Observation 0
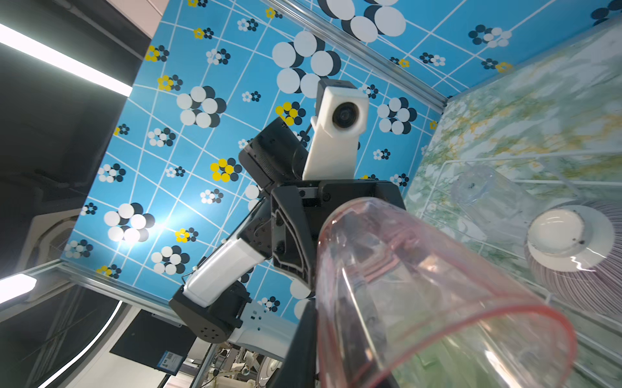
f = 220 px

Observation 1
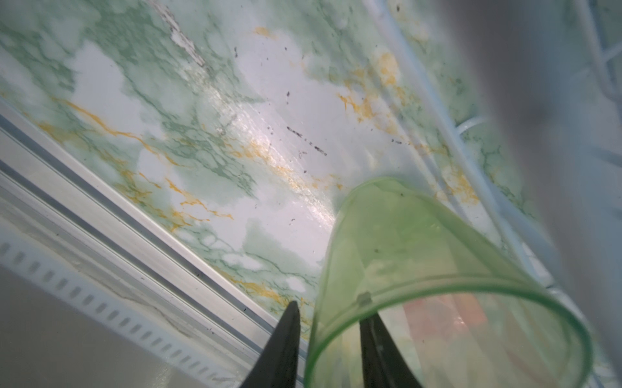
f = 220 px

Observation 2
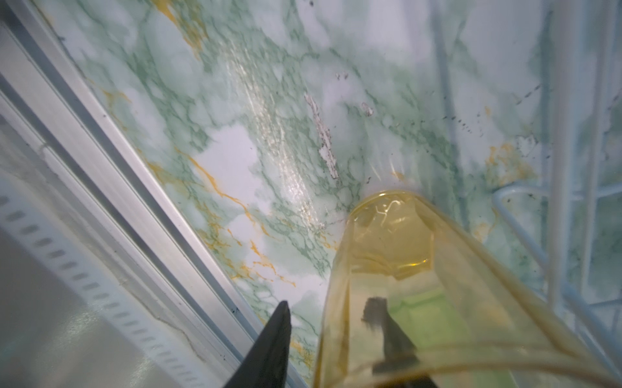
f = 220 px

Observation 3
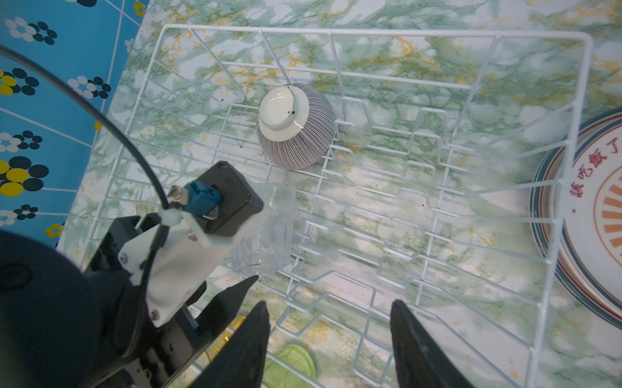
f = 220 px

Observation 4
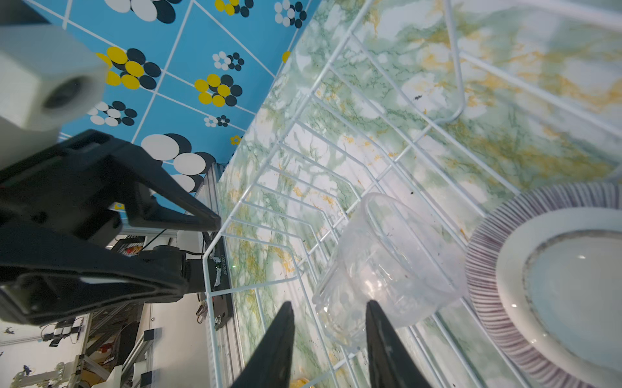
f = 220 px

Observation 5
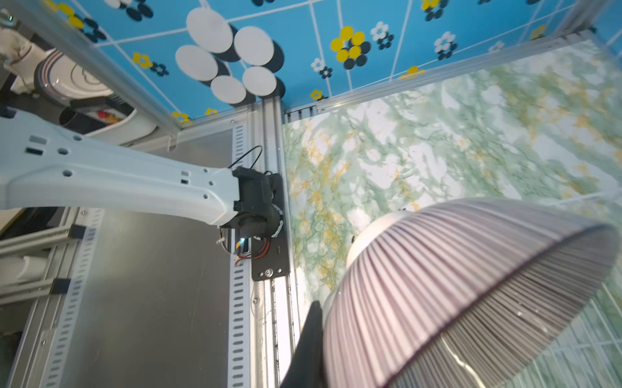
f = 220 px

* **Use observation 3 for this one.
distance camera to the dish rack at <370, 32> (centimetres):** 20.4
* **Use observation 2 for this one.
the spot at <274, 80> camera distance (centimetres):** 10.6
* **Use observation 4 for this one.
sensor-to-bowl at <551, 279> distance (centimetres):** 9.3
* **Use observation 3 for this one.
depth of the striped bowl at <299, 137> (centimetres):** 26.0
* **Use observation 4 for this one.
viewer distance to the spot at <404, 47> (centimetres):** 27.0
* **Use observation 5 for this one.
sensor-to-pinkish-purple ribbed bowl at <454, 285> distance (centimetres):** 4.6
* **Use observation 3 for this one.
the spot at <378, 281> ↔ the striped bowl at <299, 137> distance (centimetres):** 19.2
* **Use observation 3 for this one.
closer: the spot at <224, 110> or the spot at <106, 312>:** spot at <106, 312>
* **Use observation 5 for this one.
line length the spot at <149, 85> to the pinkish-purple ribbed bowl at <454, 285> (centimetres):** 66.2
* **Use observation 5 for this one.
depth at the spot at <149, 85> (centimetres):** 48.7
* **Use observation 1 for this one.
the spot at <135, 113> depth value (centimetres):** 12.5
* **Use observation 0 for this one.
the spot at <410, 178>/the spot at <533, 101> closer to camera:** spot at <533, 101>
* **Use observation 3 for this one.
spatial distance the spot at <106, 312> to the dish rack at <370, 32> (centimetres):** 27.1
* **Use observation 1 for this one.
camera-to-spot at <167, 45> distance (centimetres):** 11.1
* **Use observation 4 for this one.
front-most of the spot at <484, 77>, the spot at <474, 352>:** spot at <474, 352>
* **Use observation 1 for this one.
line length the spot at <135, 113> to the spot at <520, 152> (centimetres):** 22.6
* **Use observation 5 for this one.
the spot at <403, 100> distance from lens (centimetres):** 49.7
